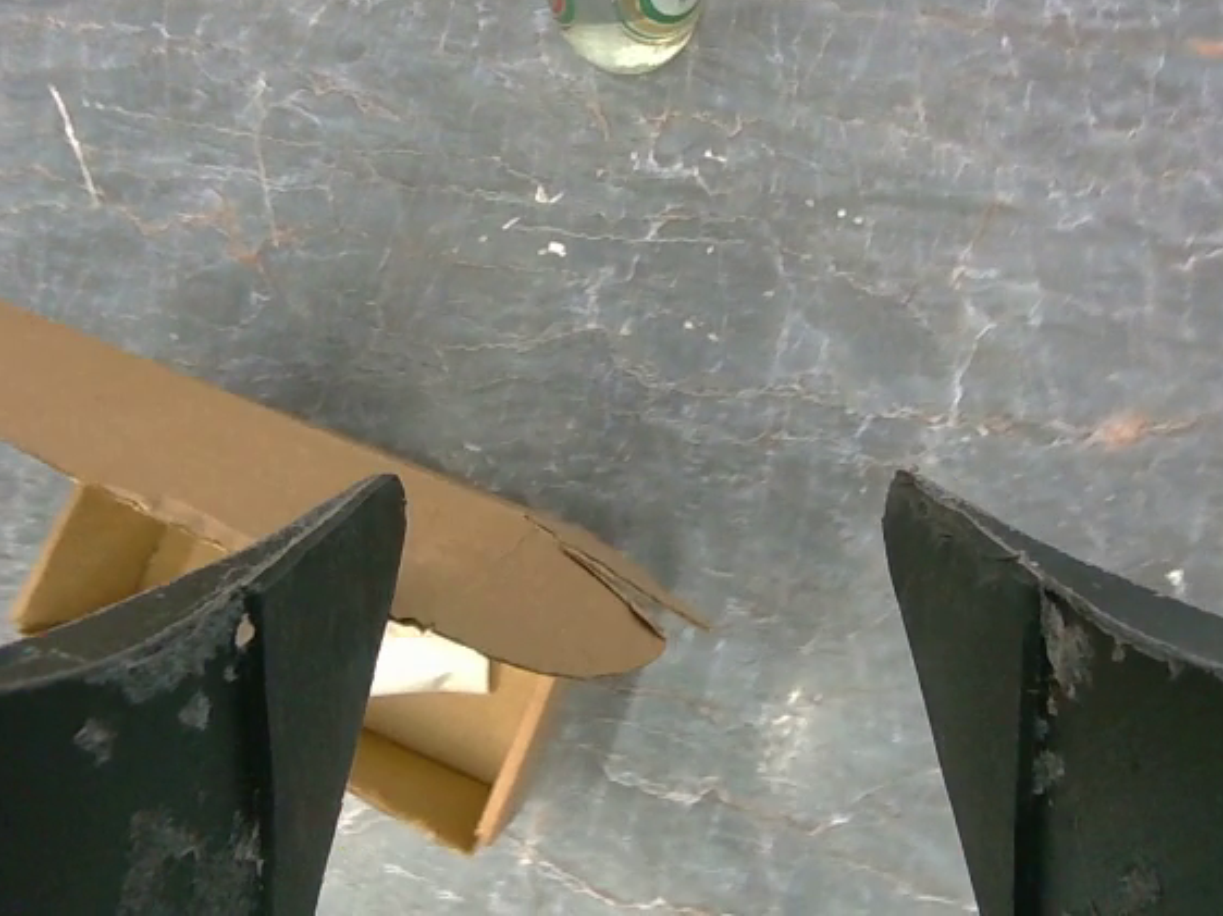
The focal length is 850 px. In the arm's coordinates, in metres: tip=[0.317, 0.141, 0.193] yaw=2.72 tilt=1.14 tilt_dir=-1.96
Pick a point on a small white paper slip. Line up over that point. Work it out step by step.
Small white paper slip: pixel (418, 664)
Where the gripper would land: (679, 560)
Gap right in the picture: about -0.096 m
Gap up in the picture: about -0.036 m
Picture right, in the arm's axes = (cos(yaw), sin(yaw)) = (cos(2.72), sin(2.72)) = (-0.912, 0.409)
Picture up, in the arm's axes = (-sin(yaw), cos(yaw)) = (-0.409, -0.912)
Move = gap right * picture right + gap up * picture up = -0.096 * (-0.912, 0.409) + (-0.036) * (-0.409, -0.912) = (0.102, -0.006) m
Target = tip + move = (0.317, 0.141) + (0.102, -0.006) = (0.419, 0.135) m
Distance to move = sqrt(0.102^2 + (-0.006)^2) = 0.102 m
Lined up before the move (within 0.02 m)? 0.102 >= 0.02, so no
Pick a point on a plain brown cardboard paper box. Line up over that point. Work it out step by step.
Plain brown cardboard paper box: pixel (146, 486)
Where the gripper would land: (679, 560)
Gap right in the picture: about -0.110 m
Gap up in the picture: about 0.008 m
Picture right, in the arm's axes = (cos(yaw), sin(yaw)) = (cos(2.72), sin(2.72)) = (-0.912, 0.409)
Picture up, in the arm's axes = (-sin(yaw), cos(yaw)) = (-0.409, -0.912)
Move = gap right * picture right + gap up * picture up = -0.110 * (-0.912, 0.409) + 0.008 * (-0.409, -0.912) = (0.097, -0.052) m
Target = tip + move = (0.317, 0.141) + (0.097, -0.052) = (0.414, 0.089) m
Distance to move = sqrt(0.097^2 + (-0.052)^2) = 0.110 m
Lined up before the move (within 0.02 m)? 0.110 >= 0.02, so no
